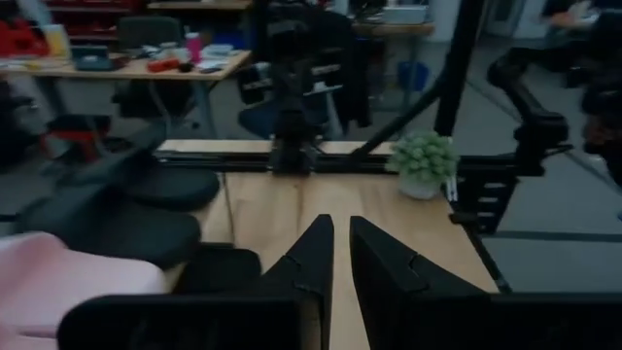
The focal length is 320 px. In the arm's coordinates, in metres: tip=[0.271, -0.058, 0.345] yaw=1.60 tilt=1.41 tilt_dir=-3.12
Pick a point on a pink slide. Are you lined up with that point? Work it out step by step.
Pink slide: at (52, 276)
Where the gripper would land if lowered vertically: below the picture
Offset right in the picture ~ -0.258 m
Offset up in the picture ~ 0.134 m
Picture right, in the arm's axes = (cos(yaw), sin(yaw)) = (cos(1.60), sin(1.60)) = (-0.029, 1.000)
Picture up, in the arm's axes = (-sin(yaw), cos(yaw)) = (-1.000, -0.029)
Move = offset right * picture right + offset up * picture up = -0.258 * (-0.029, 1.000) + 0.134 * (-1.000, -0.029) = (-0.127, -0.262) m
New position = tip + move = (0.271, -0.058) + (-0.127, -0.262) = (0.144, -0.320) m
Distance to move = sqrt((-0.127)**2 + (-0.262)**2) = 0.291 m
Lined up (within 0.02 m)? 0.291 >= 0.02, so no
